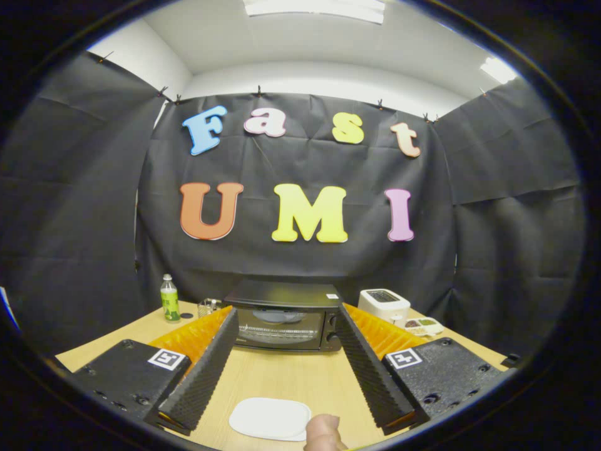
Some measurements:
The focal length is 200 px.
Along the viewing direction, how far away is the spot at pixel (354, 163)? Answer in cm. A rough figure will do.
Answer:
105
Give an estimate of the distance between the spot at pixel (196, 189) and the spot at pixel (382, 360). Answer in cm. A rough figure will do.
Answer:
105
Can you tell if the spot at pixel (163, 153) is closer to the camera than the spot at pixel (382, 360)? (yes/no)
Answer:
no
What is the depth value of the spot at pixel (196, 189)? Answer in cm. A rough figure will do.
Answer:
91
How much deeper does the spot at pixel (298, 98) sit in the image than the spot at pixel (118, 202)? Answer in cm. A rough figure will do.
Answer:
40
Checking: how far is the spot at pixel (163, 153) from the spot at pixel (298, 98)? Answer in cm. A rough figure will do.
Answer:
93
